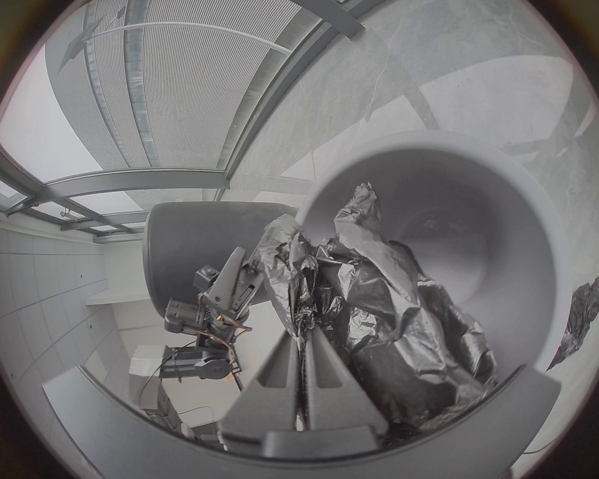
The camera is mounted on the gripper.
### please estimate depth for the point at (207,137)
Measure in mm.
862 mm

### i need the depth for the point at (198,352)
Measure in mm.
223 mm

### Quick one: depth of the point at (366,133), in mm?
320 mm

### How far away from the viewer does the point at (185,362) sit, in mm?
206 mm

